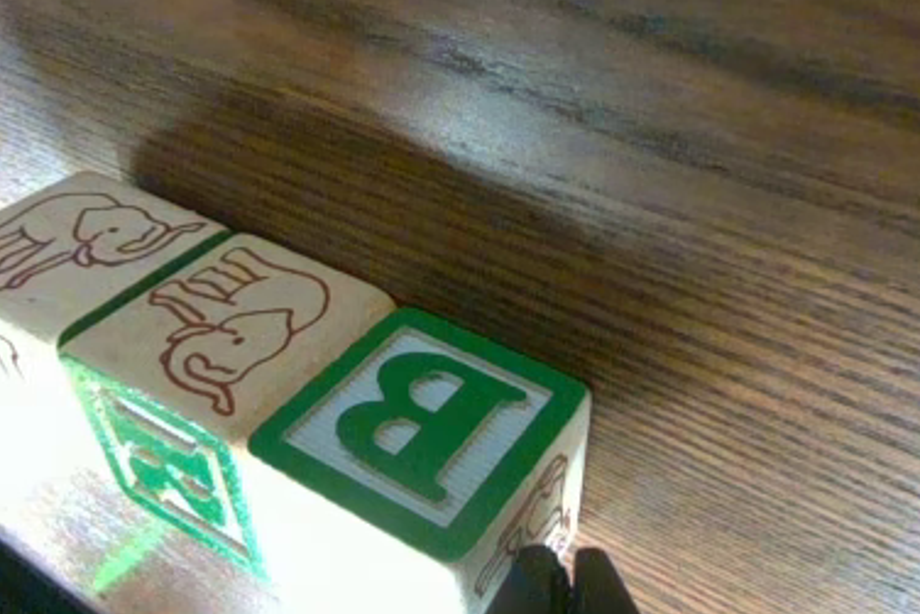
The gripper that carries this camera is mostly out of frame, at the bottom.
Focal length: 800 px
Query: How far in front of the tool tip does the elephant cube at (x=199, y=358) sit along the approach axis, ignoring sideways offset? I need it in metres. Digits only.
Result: 0.01
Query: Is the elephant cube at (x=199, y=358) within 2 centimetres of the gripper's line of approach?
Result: No
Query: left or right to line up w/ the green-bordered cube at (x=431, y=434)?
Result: left
